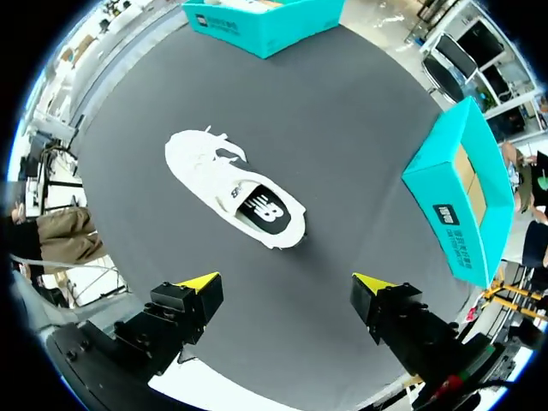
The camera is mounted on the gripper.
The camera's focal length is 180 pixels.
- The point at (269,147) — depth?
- The point at (269,147) sits about 31.2 centimeters away.
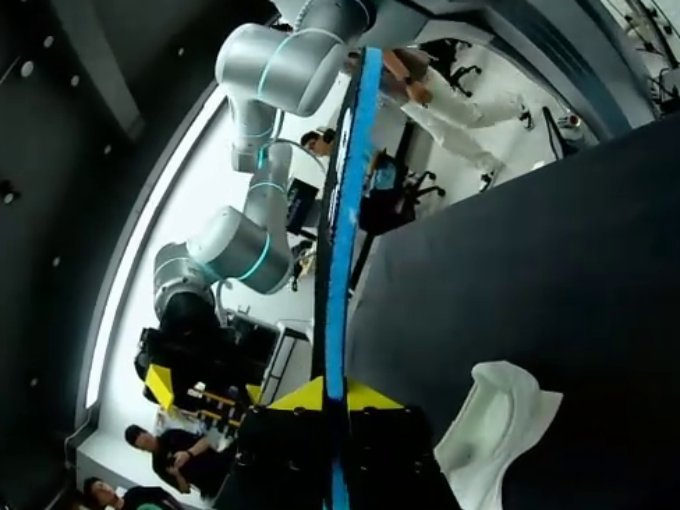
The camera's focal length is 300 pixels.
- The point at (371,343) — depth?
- The point at (371,343) sits about 79.3 centimeters away.
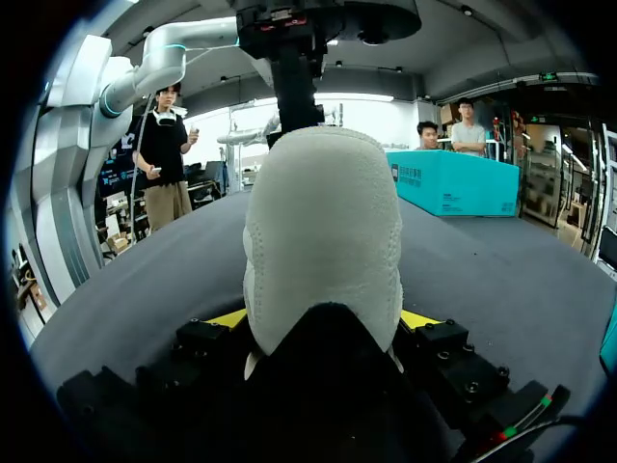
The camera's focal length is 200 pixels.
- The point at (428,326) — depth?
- The point at (428,326) sits about 7.4 centimeters away.
